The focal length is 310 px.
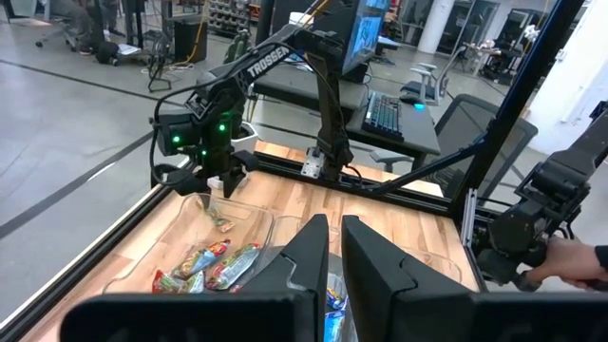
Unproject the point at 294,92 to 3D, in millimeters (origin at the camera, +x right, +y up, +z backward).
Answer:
(-49, 310, -1172)

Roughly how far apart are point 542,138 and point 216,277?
4361mm

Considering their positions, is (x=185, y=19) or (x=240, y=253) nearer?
(x=240, y=253)

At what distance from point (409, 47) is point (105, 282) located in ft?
18.06

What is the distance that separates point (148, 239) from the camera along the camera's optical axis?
587 millimetres

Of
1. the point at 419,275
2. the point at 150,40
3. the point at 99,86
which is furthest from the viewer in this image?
the point at 150,40

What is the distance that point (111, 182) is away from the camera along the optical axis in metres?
2.01

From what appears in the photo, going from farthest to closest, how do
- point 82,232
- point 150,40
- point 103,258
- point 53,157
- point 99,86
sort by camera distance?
point 150,40
point 99,86
point 53,157
point 82,232
point 103,258

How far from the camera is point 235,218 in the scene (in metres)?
0.68

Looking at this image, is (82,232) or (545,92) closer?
(82,232)

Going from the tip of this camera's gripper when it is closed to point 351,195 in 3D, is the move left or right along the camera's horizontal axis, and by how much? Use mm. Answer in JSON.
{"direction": "right", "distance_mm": 116}

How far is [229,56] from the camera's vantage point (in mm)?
666

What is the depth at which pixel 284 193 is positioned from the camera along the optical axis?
81.1 cm

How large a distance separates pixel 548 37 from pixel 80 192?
7.555 ft

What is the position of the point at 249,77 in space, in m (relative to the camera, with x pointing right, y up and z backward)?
(-0.102, 0.171, -0.544)

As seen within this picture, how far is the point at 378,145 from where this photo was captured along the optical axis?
1.19m

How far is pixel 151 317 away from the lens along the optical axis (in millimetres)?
35

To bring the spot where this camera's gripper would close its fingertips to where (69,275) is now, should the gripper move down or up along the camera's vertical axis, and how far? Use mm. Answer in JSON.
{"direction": "down", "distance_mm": 142}

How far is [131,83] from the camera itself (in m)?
3.54

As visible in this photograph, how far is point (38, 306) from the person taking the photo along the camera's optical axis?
437mm

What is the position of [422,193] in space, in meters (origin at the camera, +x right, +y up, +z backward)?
(0.342, -0.057, -0.908)

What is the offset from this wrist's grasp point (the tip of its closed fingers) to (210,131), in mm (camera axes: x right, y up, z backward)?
(-185, 96, -449)

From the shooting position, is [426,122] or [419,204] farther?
[426,122]

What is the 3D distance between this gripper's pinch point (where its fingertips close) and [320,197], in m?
0.72

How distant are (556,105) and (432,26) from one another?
7.443 ft

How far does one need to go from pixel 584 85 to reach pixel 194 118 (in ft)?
13.54

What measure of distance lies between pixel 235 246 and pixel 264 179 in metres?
0.28
